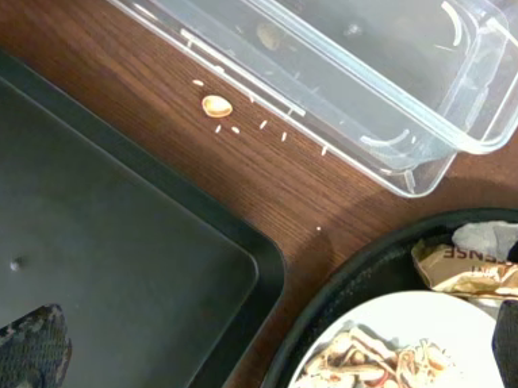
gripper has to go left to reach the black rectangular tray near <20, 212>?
Yes.

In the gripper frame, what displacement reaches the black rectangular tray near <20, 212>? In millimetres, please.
Left 161 mm, then down 68 mm, then forward 157 mm.

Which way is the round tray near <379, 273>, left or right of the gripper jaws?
Right.

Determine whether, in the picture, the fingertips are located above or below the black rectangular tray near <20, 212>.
Below.

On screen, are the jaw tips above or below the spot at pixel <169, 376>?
Above.

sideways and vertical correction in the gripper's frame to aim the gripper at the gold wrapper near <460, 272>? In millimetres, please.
Right 117 mm, then down 117 mm.

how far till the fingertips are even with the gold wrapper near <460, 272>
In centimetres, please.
16.2 cm.

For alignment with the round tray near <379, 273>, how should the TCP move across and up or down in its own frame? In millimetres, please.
Right 66 mm, then down 128 mm.

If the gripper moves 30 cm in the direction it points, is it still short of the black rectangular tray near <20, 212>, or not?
No.

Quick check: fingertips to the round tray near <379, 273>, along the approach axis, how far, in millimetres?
175 mm.

